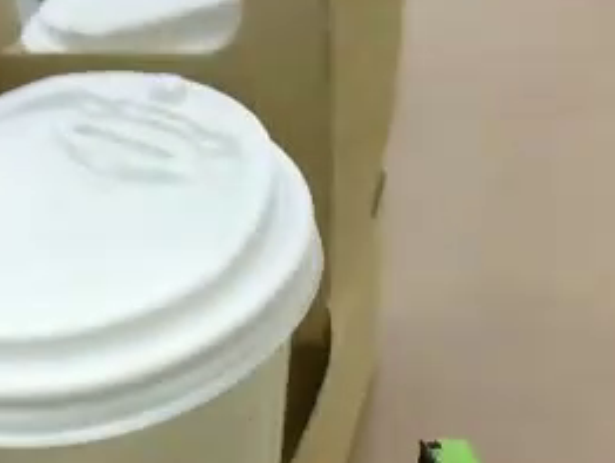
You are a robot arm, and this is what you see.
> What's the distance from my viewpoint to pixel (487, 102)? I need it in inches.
20.4 inches
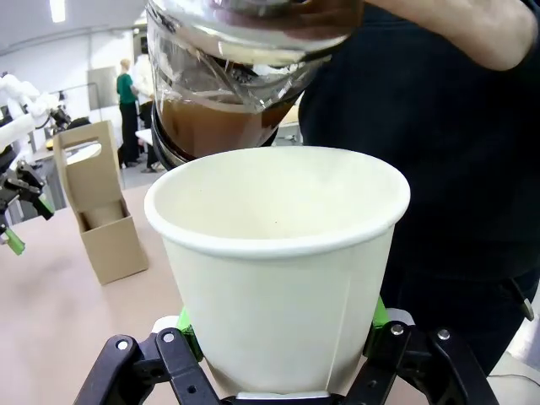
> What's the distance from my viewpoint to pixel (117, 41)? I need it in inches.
186.9 inches
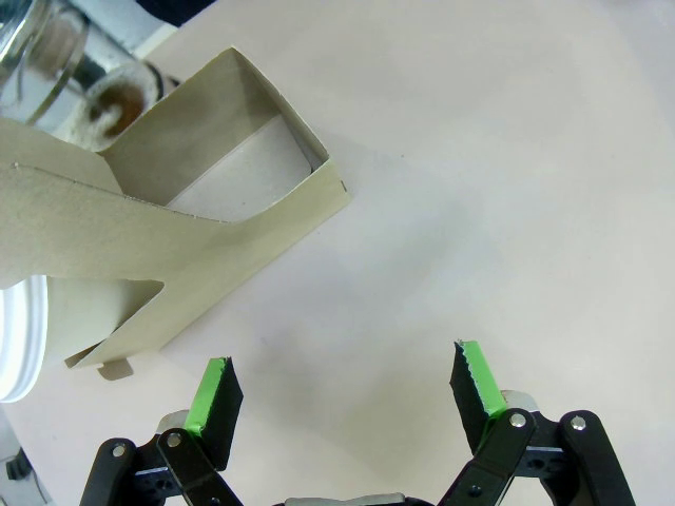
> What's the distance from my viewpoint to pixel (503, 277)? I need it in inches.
9.0 inches
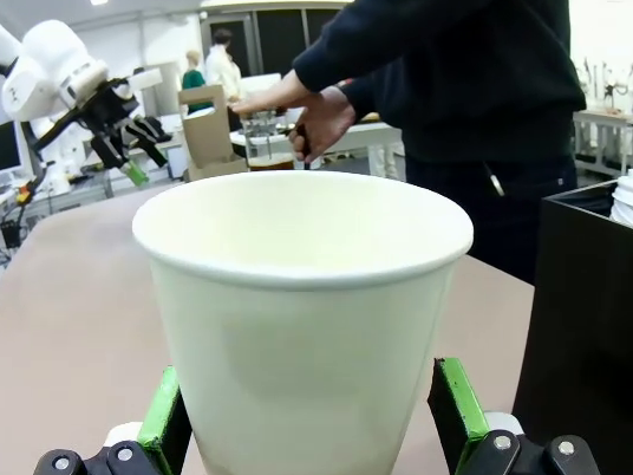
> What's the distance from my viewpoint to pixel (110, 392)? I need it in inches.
11.5 inches
